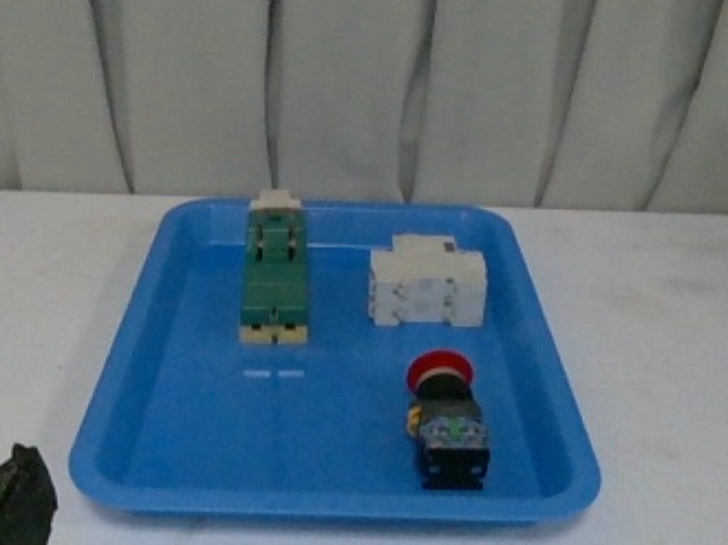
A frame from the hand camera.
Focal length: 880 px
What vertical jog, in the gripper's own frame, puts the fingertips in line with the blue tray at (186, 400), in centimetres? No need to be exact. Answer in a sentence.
Shift 25 centimeters down.
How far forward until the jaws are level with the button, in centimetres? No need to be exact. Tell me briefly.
28 centimeters in the pointing direction.
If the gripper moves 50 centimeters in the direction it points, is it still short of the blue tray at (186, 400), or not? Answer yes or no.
no
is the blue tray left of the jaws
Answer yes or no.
yes
